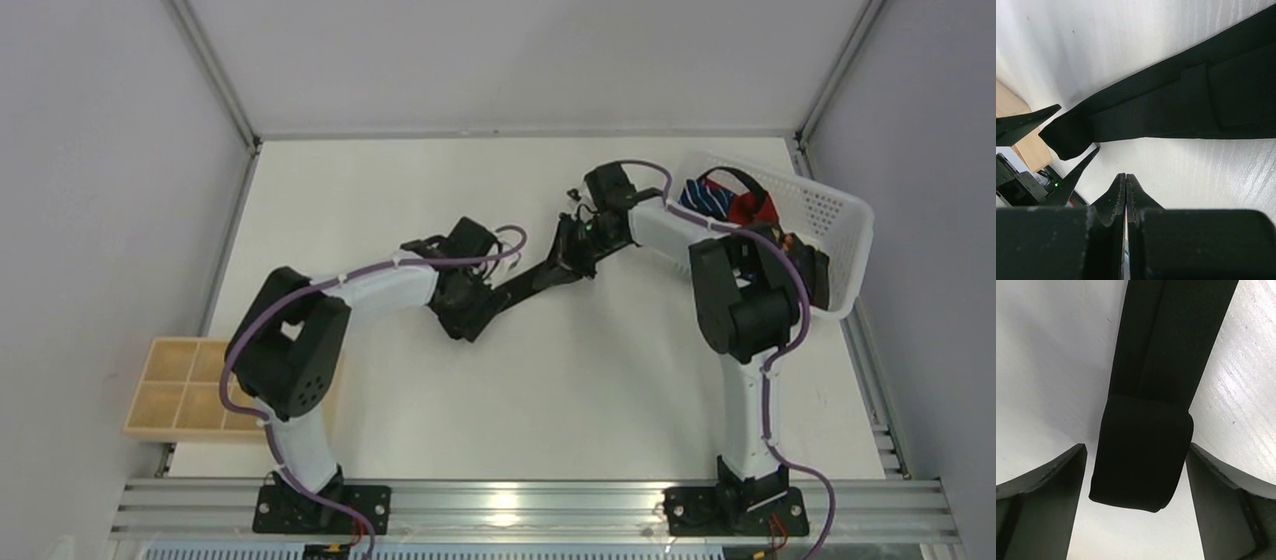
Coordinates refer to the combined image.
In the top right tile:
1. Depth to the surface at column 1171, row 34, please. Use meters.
0.125 meters
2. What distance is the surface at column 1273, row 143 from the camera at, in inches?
4.8 inches
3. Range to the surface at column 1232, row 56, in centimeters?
10.6 centimeters
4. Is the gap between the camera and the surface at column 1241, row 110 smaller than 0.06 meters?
No
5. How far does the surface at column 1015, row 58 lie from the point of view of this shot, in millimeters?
327 millimeters
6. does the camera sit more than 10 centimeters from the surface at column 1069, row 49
Yes
